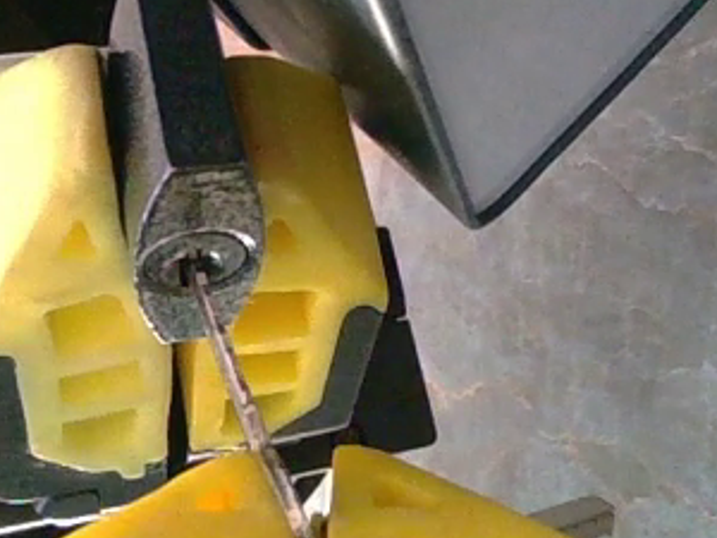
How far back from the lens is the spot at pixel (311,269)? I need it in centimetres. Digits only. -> 11.7
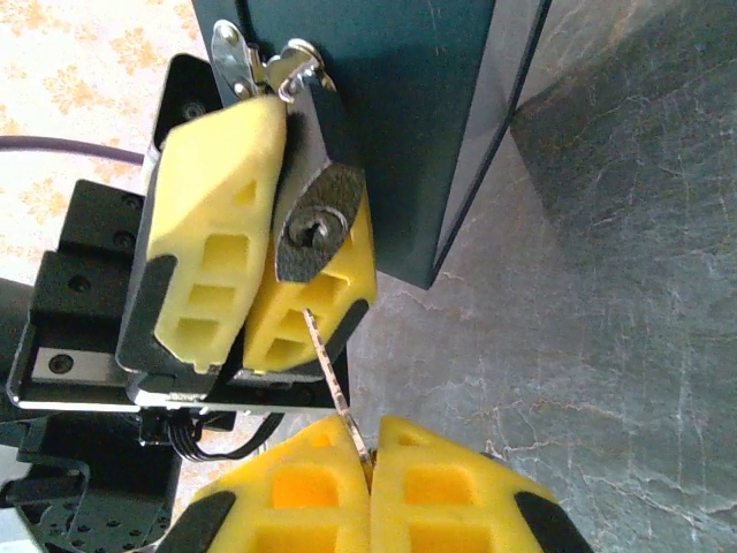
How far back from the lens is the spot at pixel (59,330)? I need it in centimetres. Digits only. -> 13.0
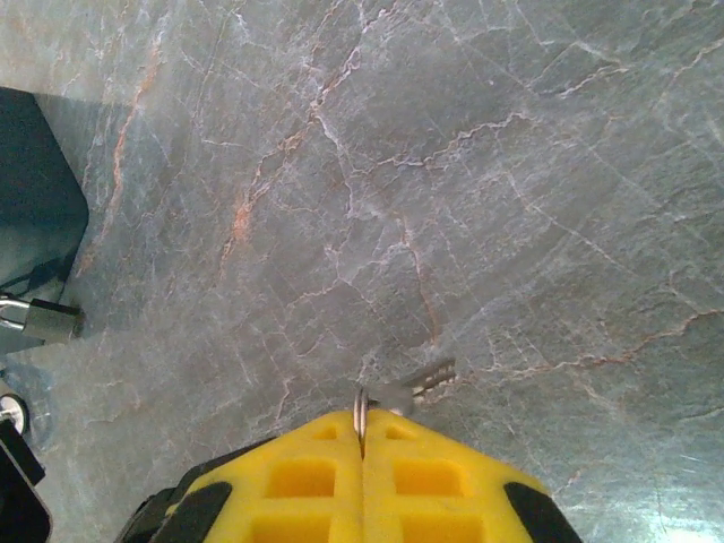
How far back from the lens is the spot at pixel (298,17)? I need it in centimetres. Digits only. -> 16.2
